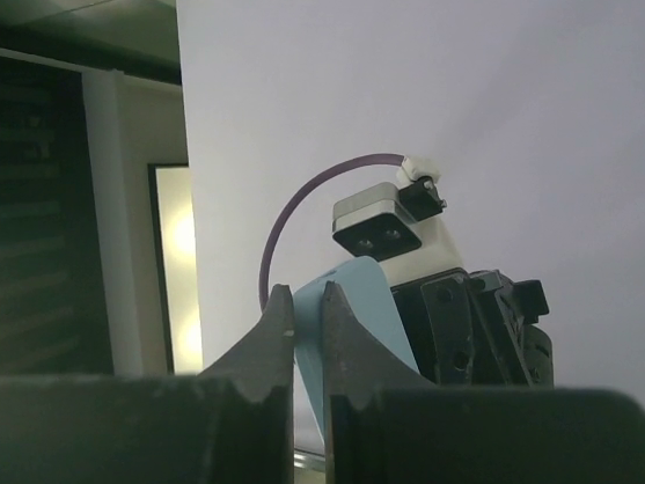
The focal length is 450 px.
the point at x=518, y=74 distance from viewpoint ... 71 cm.
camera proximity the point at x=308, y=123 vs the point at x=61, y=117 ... The point at x=308, y=123.
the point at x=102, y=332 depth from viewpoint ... 288 cm.
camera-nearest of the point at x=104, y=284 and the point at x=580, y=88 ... The point at x=580, y=88.
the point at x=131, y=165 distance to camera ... 284 cm.
